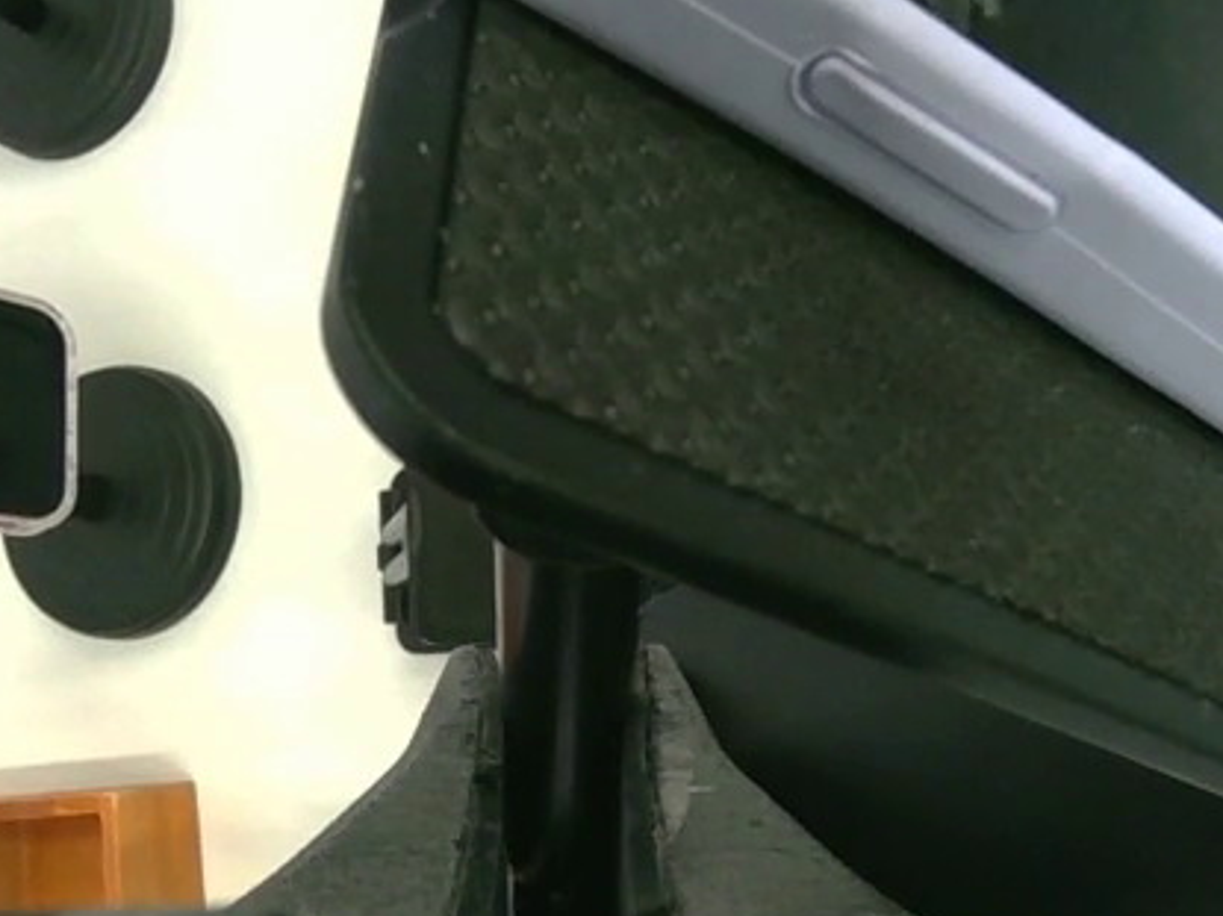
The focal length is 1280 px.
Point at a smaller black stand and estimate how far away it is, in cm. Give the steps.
Pixel: (122, 569)
Edge pixels: (78, 632), (194, 387)
Size in the image = sqrt((194 - 78)**2 + (632 - 387)**2) = 271 px
Real size ~ 11.0 cm
Depth = focal length * real size / size in the image = 1280 * 11.0 / 271 = 52.0 cm
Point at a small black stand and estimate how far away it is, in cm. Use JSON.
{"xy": [60, 22], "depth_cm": 54.6}
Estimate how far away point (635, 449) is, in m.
0.07
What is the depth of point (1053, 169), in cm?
7.8
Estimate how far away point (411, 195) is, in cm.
6.7
